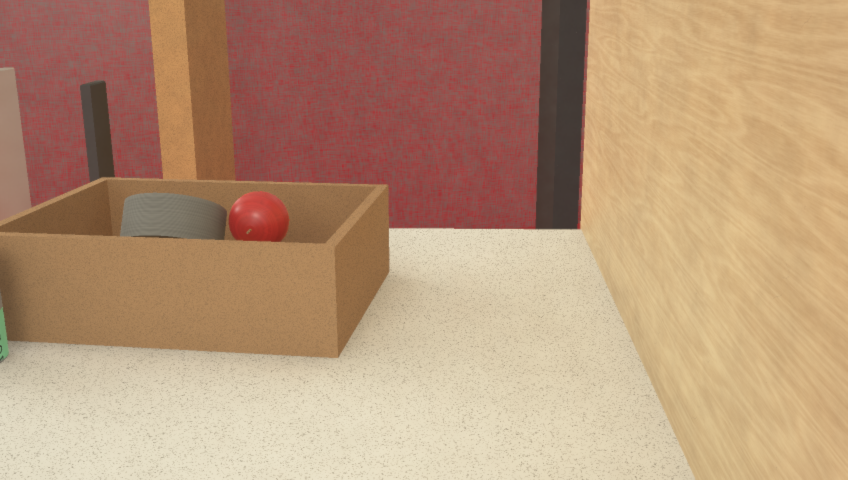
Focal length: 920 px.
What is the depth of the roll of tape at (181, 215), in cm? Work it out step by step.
Actual span ≈ 11.1 cm
Endpoints: (123, 214), (226, 217)
Apparent span = √((226 - 123)² + (217 - 214)²) = 103 px
Distance from the camera = focal length · actual span / apparent span = 920 · 11.1 / 103 = 99.1 cm
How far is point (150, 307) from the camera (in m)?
0.97
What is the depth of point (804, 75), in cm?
49.9
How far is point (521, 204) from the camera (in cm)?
436.0
